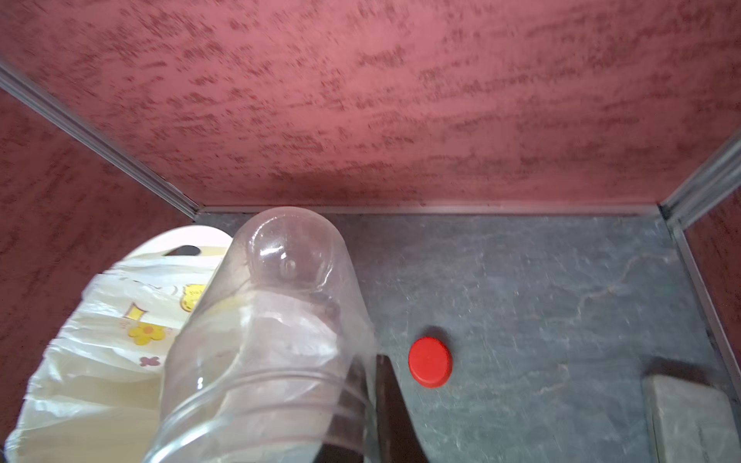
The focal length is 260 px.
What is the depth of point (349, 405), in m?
0.072
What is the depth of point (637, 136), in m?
0.375
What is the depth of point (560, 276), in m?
0.445
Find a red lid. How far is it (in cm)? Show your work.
Pixel: (430, 362)
Edge pixels: (408, 362), (452, 362)
Size in the image = 452 - 408 = 44 px
Real size ≈ 6.7 cm
Distance = focal length * real size / size in the image = 260 * 6.7 / 44 = 39.6 cm
